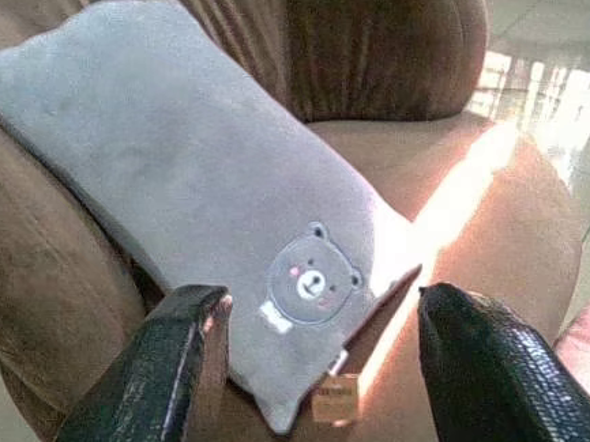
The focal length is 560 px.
- farther from lens, the spot at x=250, y=245 or the spot at x=161, y=395: the spot at x=250, y=245
- the spot at x=303, y=380 z-depth: 44.8 cm
- the spot at x=331, y=93-the spot at x=53, y=99 closer to camera: the spot at x=53, y=99
- the spot at x=59, y=348 range from camera: 45.2 cm
- the spot at x=123, y=278 camera depth: 49.7 cm
